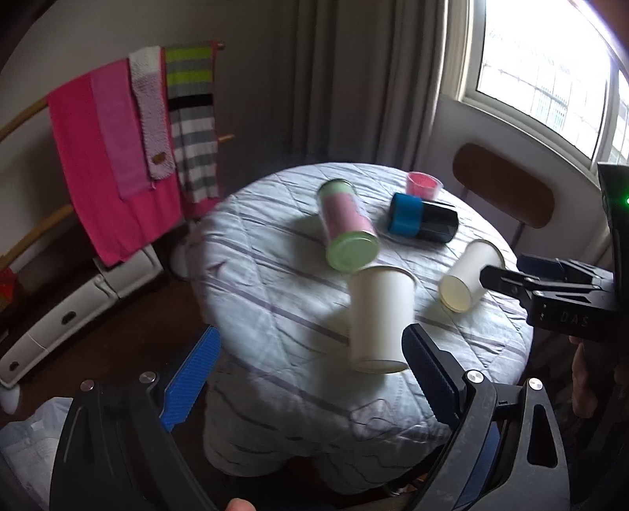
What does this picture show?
A round table draped with a pale quilted cover holds several cups and cylindrical containers, with black gripper parts in the foreground and a window and curtain behind.
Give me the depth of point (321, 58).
~85.8 cm
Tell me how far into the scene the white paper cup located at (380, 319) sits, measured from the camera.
~19.1 cm
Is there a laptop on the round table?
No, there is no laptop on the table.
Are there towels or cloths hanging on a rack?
Yes, on the left.
